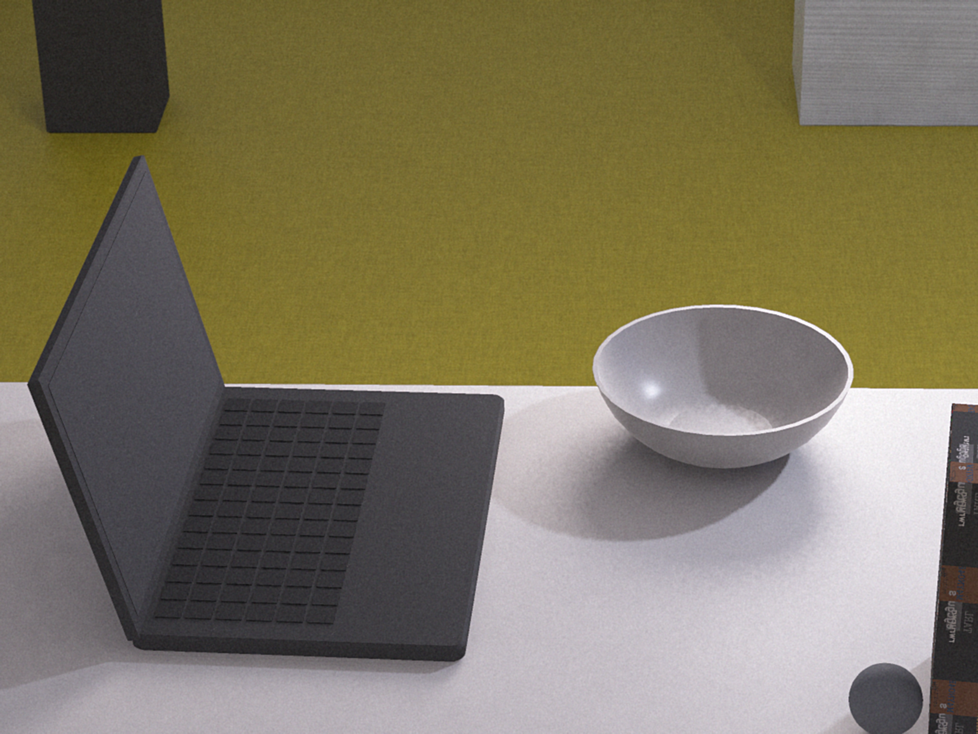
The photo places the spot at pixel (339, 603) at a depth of 5 feet.
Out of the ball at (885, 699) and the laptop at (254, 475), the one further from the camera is the laptop.
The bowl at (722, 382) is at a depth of 6 feet.
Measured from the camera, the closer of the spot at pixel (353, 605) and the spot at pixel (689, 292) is the spot at pixel (353, 605).
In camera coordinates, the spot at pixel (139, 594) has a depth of 5 feet.
